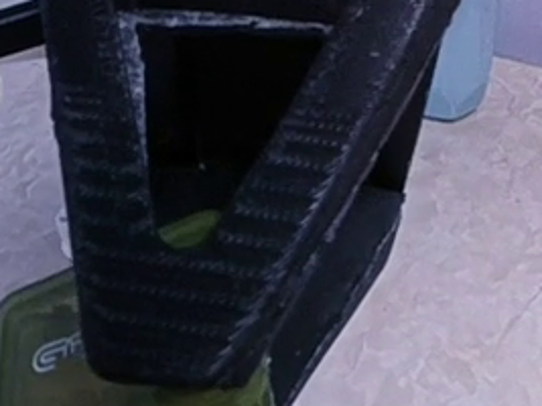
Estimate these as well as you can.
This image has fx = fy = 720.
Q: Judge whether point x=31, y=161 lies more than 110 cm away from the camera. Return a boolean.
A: False
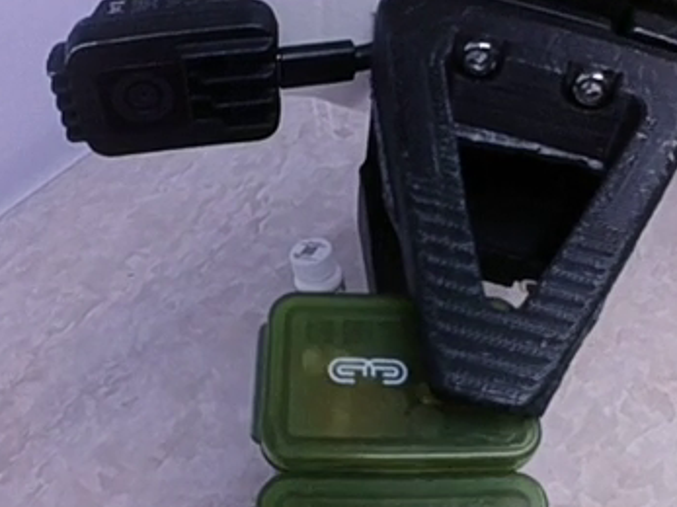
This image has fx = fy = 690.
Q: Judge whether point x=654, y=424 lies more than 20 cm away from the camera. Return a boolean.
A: True
